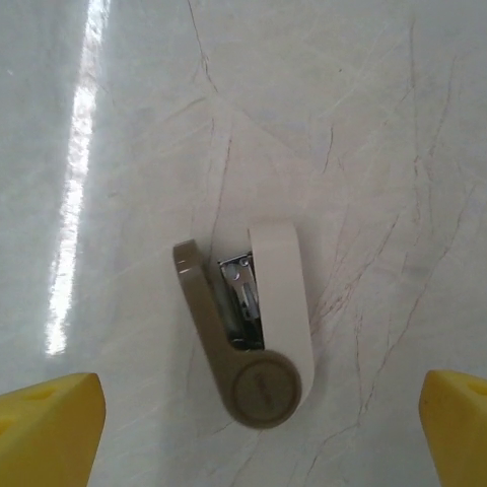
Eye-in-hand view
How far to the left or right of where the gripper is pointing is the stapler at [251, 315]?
0.3 centimeters left.
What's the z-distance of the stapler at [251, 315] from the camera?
13.5 centimeters.
